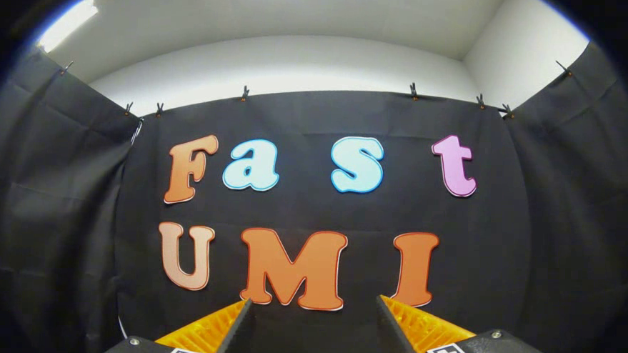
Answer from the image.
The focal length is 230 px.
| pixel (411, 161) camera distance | 942 mm |
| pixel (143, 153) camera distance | 1133 mm |
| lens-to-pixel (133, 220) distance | 960 mm |
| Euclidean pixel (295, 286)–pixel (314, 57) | 2046 mm |
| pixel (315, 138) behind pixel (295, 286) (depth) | 246 mm |
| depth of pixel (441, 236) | 804 mm |
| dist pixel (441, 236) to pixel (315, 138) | 710 mm |
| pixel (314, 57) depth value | 1890 mm |
